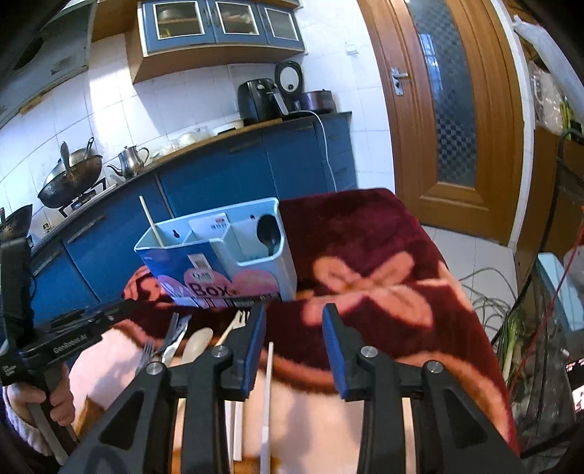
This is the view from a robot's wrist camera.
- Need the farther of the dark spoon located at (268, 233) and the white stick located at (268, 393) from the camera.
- The dark spoon.
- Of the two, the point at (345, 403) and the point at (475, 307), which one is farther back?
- The point at (475, 307).
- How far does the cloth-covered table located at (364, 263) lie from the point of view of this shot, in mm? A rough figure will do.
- Approximately 296 mm.
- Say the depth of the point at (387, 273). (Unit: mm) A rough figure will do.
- Approximately 277 mm.
